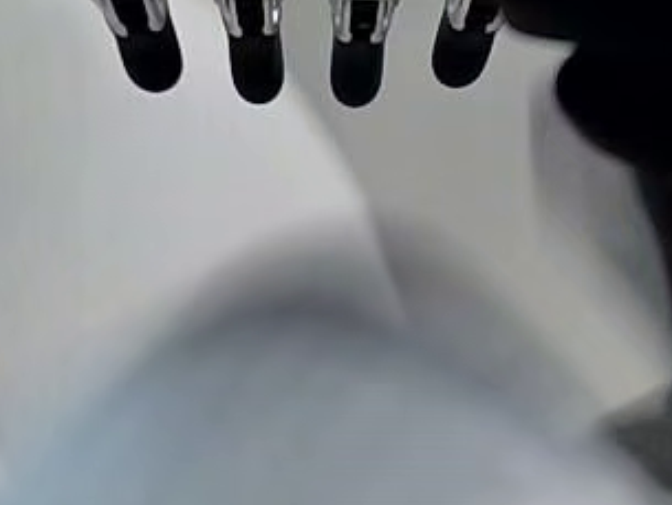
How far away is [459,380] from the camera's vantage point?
0.478 feet

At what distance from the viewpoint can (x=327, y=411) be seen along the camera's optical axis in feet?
0.506

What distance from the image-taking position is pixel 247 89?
0.190 meters

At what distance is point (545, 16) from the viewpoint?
66 mm

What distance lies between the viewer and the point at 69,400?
0.308m

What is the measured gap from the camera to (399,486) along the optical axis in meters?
0.116

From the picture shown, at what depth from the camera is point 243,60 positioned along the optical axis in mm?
179

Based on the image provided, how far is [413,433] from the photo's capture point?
0.412 feet

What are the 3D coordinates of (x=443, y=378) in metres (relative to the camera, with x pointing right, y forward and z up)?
(0.024, 0.149, -0.027)

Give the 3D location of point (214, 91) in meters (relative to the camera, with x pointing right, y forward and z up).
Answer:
(-0.088, 0.502, 0.117)

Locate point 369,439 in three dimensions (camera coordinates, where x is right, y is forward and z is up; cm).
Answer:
(0.6, 13.4, -3.6)

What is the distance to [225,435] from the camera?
0.176 m
